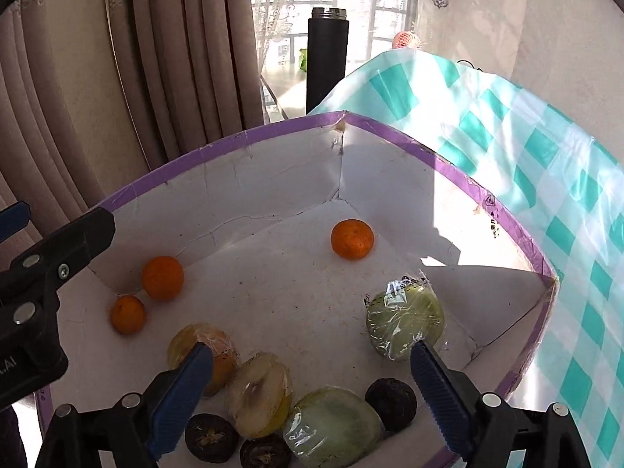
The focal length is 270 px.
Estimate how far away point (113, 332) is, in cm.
21.0
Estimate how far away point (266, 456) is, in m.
0.151
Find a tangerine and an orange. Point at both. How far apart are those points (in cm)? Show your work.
Tangerine: at (127, 317), depth ≈ 21.2 cm
Orange: at (351, 236), depth ≈ 25.0 cm
Offset across the image ≈ 22.8 cm
Depth offset = 25.0 − 21.2 = 3.8 cm
Straight-line distance = √(offset across the image² + depth offset²) = √(22.8² + 3.8²) = 23.1 cm
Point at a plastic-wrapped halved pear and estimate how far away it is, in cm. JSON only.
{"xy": [259, 394], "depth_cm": 17.1}
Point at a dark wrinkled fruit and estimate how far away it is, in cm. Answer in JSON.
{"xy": [210, 435], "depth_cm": 16.0}
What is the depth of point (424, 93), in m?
0.255
